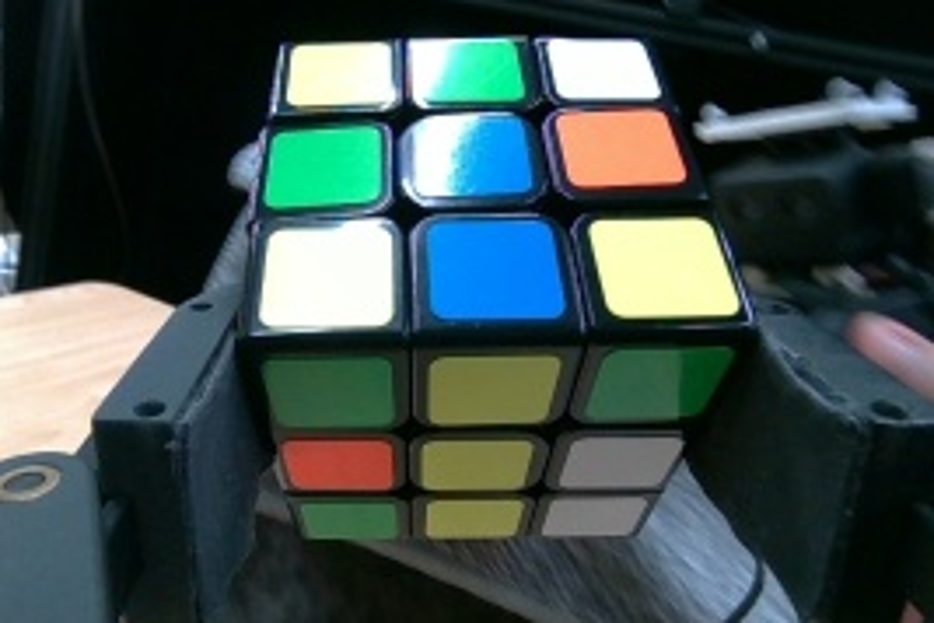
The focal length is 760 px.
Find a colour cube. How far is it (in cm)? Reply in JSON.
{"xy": [498, 334], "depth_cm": 8.3}
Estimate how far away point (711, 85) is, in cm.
110.6
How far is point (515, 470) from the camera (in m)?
0.10
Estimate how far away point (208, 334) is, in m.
0.09
